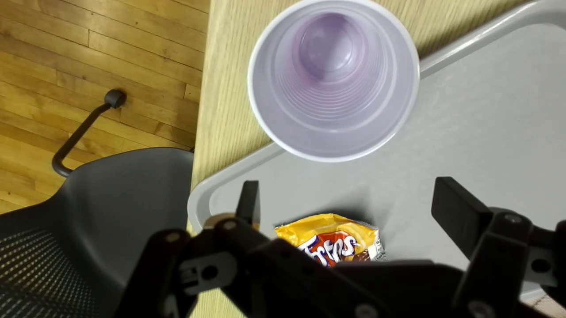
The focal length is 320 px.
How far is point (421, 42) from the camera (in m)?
0.269
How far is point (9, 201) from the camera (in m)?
1.431
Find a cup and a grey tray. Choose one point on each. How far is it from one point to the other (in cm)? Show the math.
Cup: pixel (331, 110), depth: about 24.1 cm
Grey tray: pixel (464, 123), depth: about 29.3 cm
Difference across the image: about 12.8 cm
Depth difference = 29.3 - 24.1 = 5.2 cm
Total distance = sqrt(difference across the image^2 + depth difference^2) = sqrt(12.8^2 + 5.2^2) = 13.8 cm
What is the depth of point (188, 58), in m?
1.038
